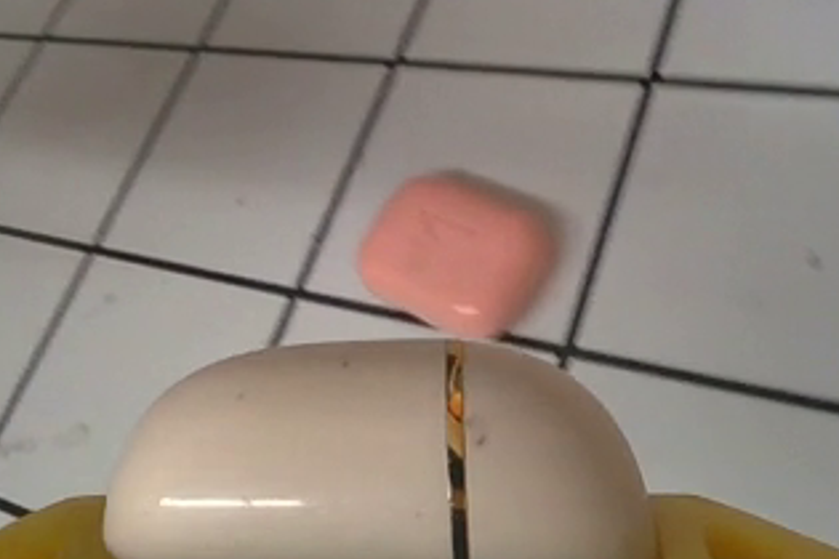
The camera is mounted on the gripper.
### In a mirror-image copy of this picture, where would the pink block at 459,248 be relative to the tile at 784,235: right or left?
right

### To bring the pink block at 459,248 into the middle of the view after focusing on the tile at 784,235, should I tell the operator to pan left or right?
left

